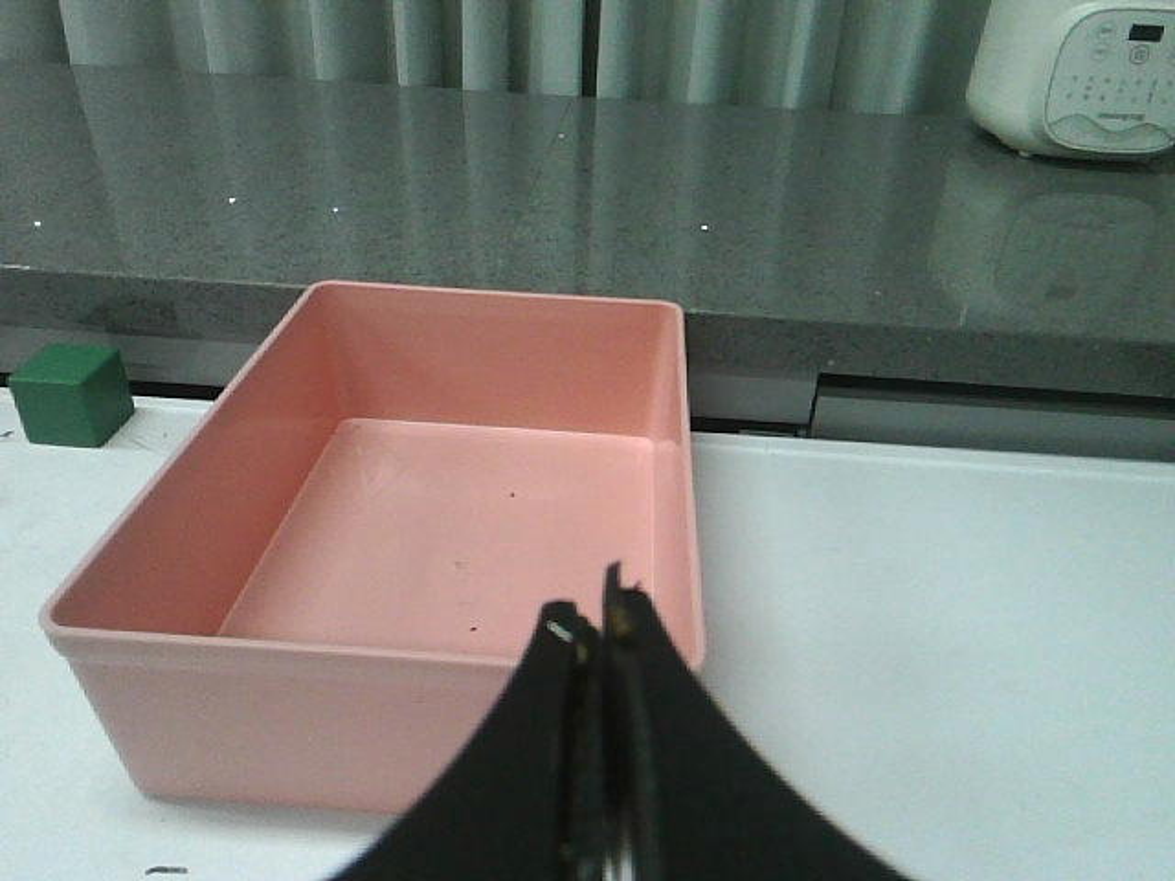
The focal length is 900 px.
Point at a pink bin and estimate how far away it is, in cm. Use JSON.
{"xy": [303, 615], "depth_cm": 46.7}
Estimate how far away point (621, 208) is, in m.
0.76
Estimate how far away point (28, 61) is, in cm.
113.7
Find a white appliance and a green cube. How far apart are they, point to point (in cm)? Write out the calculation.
White appliance: at (1071, 74), depth ≈ 84.9 cm
Green cube: at (70, 393), depth ≈ 57.3 cm
Difference across the image ≈ 83.4 cm
Depth difference = 84.9 - 57.3 = 27.6 cm
Straight-line distance = sqrt(difference across the image^2 + depth difference^2) = sqrt(83.4^2 + 27.6^2) = 87.8 cm
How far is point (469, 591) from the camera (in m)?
0.49
